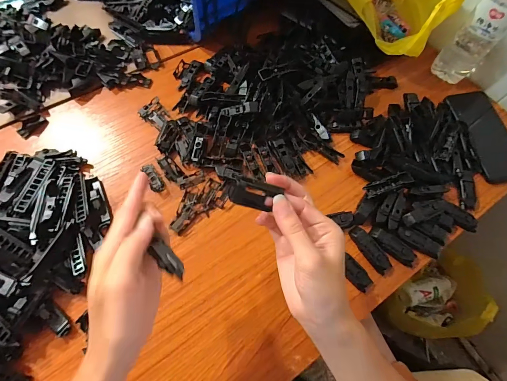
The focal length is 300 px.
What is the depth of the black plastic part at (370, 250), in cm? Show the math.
Opposite edges: (352, 227), (388, 271)
Physical span ≈ 7.5 cm
Span in pixels = sqrt((388 - 352)^2 + (271 - 227)^2) = 57 px
Depth = focal length * physical span / span in pixels = 300 * 7.5 / 57 = 39.5 cm
